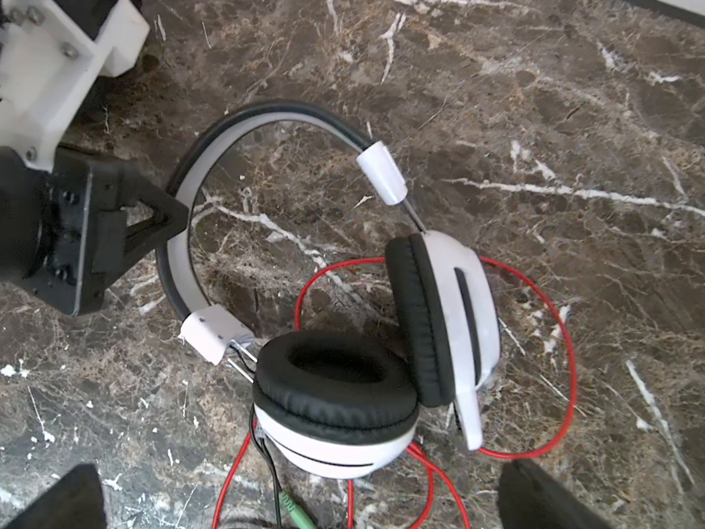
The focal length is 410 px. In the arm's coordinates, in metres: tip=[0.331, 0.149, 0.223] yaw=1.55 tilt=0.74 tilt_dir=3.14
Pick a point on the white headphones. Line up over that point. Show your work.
White headphones: pixel (338, 394)
Spot straight below the gripper: (301, 424)
Offset right in the image: about 0.018 m
Offset up in the image: about 0.012 m
Image right, in the arm's axes = (cos(yaw), sin(yaw)) = (cos(1.55), sin(1.55)) = (0.021, 1.000)
Image up, in the arm's axes = (-sin(yaw), cos(yaw)) = (-1.000, 0.021)
Move = offset right * image right + offset up * image up = 0.018 * (0.021, 1.000) + 0.012 * (-1.000, 0.021) = (-0.012, 0.018) m
New position = tip + move = (0.331, 0.149) + (-0.012, 0.018) = (0.319, 0.167) m
Length of the move = sqrt((-0.012)^2 + 0.018^2) = 0.022 m
Lined up to begin with (within 0.02 m)? 0.022 >= 0.02, so no
